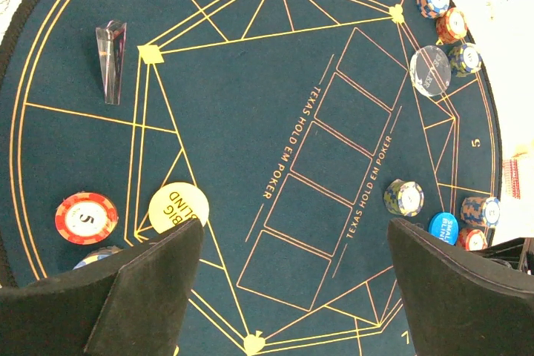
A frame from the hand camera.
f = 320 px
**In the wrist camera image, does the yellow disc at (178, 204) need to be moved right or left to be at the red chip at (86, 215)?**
Left

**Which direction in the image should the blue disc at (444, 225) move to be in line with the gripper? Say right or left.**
Left

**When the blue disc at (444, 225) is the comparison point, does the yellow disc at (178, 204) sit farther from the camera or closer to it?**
Closer

